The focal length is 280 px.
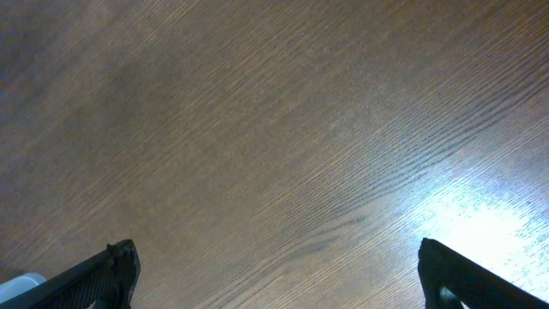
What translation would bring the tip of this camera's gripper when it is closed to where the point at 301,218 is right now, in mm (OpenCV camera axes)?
(31, 32, 192)

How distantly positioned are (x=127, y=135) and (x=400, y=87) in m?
0.281

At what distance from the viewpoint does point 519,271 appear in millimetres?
277

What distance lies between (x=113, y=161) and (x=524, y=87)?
416mm

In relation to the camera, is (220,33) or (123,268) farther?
(220,33)

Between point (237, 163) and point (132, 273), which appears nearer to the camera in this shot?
point (132, 273)

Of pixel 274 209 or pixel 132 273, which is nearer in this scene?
pixel 132 273

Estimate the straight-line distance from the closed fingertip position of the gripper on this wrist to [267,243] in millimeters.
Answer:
206

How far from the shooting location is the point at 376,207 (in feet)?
0.921

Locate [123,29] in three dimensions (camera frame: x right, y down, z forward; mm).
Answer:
(-152, -127, 282)

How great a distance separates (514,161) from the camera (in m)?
0.268

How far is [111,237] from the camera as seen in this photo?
0.995 ft

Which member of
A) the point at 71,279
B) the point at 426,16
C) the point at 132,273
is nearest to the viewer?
the point at 71,279

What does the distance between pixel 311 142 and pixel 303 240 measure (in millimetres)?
103

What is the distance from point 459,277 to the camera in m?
0.074

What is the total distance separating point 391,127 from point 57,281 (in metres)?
0.273

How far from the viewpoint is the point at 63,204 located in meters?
0.304

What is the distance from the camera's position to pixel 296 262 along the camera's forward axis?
0.292m

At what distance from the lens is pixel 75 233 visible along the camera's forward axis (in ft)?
1.004

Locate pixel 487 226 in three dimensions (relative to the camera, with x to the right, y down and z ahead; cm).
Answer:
(21.5, 7.3, 27.5)

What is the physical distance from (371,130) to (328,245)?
0.125 meters

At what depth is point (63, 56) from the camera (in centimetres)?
28.9

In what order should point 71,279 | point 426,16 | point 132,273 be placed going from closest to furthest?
point 71,279
point 132,273
point 426,16

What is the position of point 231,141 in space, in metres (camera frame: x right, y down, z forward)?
(-0.042, -0.012, 0.285)

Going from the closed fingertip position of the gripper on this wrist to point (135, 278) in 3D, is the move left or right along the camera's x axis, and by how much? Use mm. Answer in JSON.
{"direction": "left", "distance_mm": 47}

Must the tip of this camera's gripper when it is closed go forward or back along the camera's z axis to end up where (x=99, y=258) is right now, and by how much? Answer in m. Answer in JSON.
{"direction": "back", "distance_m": 0.017}

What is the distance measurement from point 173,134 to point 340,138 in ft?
0.561
